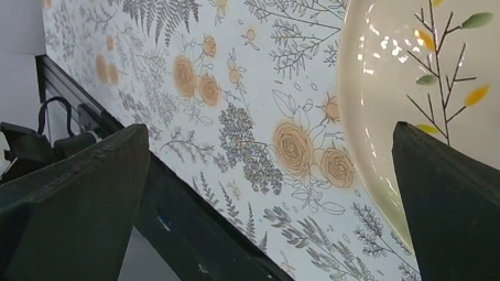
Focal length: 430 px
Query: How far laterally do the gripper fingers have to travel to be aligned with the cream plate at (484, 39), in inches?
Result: Estimate: 3.6 in right.
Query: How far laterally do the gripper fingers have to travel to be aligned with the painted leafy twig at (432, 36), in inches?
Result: Estimate: 3.0 in right.
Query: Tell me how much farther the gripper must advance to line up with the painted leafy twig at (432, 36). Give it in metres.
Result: Estimated 0.065 m.
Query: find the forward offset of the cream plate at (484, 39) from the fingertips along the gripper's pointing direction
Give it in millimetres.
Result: Still 52 mm.
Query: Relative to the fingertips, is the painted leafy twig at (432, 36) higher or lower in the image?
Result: The painted leafy twig at (432, 36) is higher in the image.
